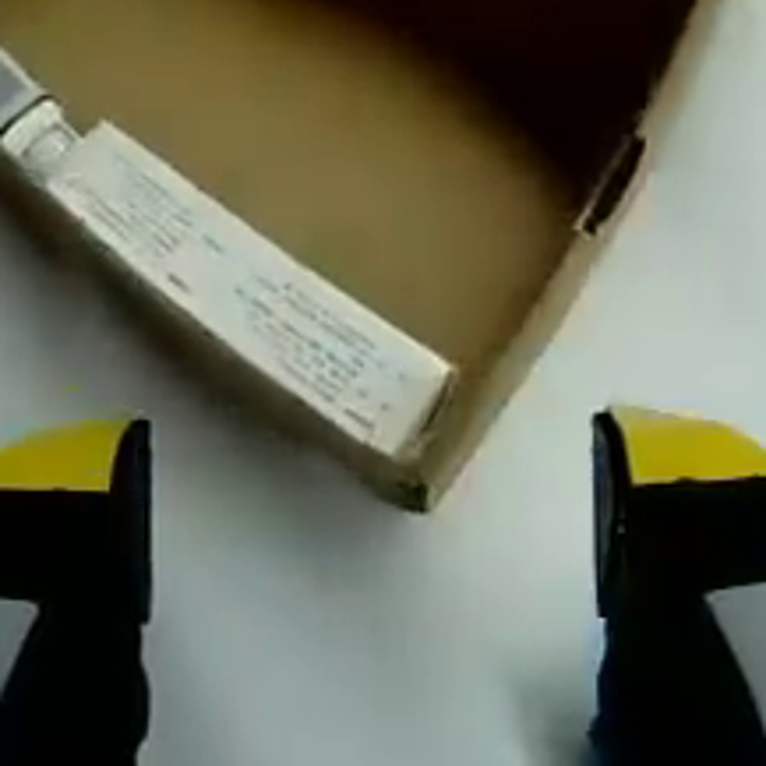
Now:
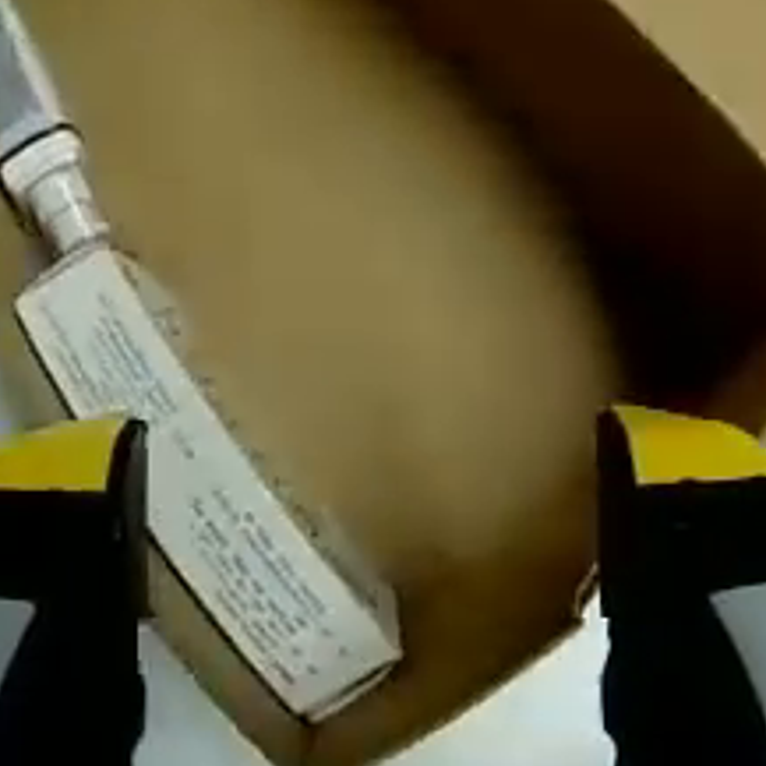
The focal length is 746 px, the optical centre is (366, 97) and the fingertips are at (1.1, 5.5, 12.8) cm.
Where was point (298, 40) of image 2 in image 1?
[216, 5]
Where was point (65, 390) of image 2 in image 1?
[105, 235]
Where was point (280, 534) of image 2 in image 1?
[315, 291]
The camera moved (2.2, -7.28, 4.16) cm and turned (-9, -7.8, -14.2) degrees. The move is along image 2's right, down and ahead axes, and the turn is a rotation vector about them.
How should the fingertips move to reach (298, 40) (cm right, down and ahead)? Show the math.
In image 1: (216, 5)
Lens distortion: small
Without the rotation = (216, 5) rotated by (9, 7.8, 14.2) degrees = (357, -136)
Disparity in y = -136 - 40 = -176 px
Pixels from centre = -136 - 97 = -233 px
Depth = (focal length × move down - pixels from centre × move ahead) / disparity = (746 × (-7.28) - (-233) × 4.16) / (-176) = (-5430.88 - (-969.28)) / (-176) = -4461.6 / (-176) = 25.4 cm
Right of the camera = (x - centre x) × depth / focal length = (298 - 366) × 25.4 / 746 = -2.3 cm
Down from the camera = (y - centre y) × depth / focal length = (40 - 97) × 25.4 / 746 = -1.9 cm
From the fingertips = (right, down, depth) - fingertips = (-2.3, -1.9, 25.4) - (1.1, 5.5, 12.8) = (-3.4, -7.4, 12.6) cm
Would closing now pinch that exact spot? no
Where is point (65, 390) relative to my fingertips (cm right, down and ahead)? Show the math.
In image 1: (105, 235)
Lens distortion: too large to triangulate
Depth ≈ 14.6 cm
Right of the camera ≈ -6.7 cm
Down from the camera ≈ 6.5 cm
From the fingertips = (right, down, depth) - fingertips = (-6.7, 6.5, 14.6) - (1.1, 5.5, 12.8) = (-7.8, 1.0, 1.8) cm
Would closing now pinch that exact spot? no
